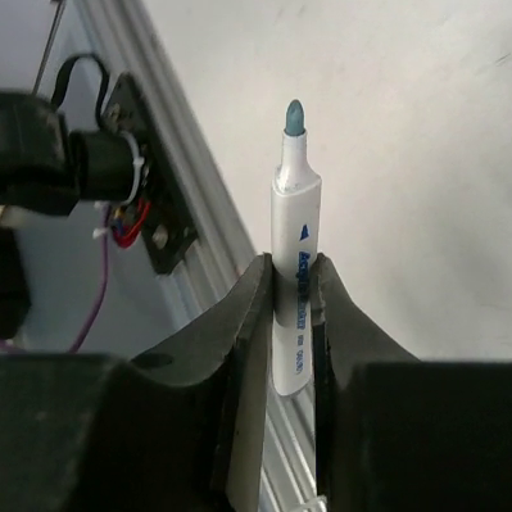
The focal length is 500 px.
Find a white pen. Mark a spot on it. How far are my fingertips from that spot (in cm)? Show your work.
Where the fingertips would meet: at (294, 269), depth: about 14.9 cm
White pen: at (297, 185), depth: about 13.3 cm
Ahead = object depth - fingertip depth = 13.3 - 14.9 = -1.6 cm
Right of the fingertips: about 0.1 cm
Down from the fingertips: about -2.4 cm
Total distance = sqrt(ahead^2 + right^2 + down^2) = sqrt((-1.6)^2 + 0.1^2 + (-2.4)^2) = 2.9 cm
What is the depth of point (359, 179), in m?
0.286
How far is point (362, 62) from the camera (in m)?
0.283
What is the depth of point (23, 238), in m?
0.758
